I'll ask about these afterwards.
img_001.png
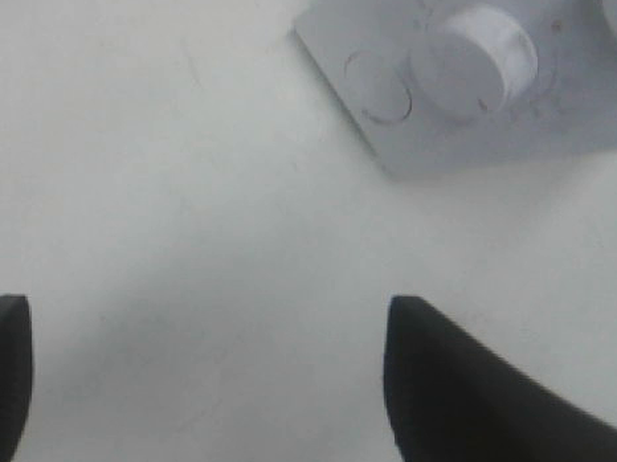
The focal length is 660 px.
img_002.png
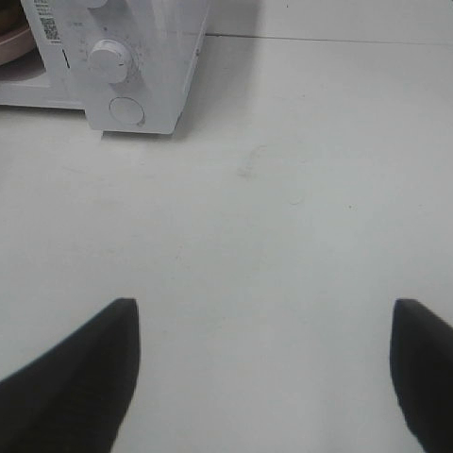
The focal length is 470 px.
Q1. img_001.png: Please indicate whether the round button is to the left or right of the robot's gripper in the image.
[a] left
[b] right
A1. b

